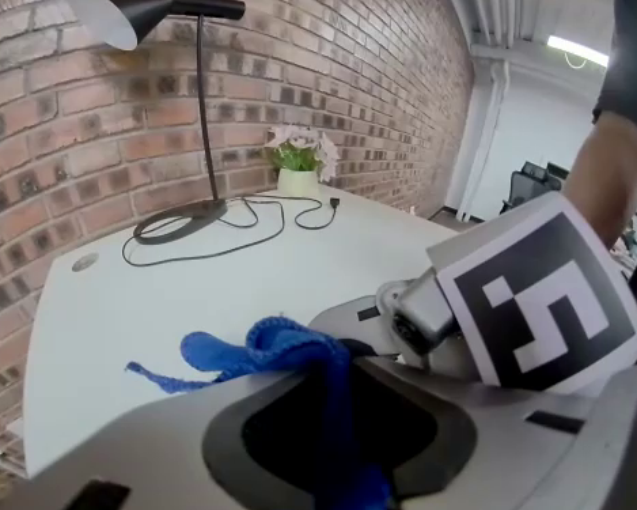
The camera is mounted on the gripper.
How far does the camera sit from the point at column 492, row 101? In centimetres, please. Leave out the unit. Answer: 177.8
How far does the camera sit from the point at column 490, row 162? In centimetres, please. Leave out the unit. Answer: 213.9
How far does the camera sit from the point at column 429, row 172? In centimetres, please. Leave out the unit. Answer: 174.1
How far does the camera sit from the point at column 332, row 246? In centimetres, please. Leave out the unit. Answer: 35.8
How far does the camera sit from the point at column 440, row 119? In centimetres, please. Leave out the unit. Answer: 145.2
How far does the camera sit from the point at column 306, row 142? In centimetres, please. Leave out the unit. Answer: 52.1
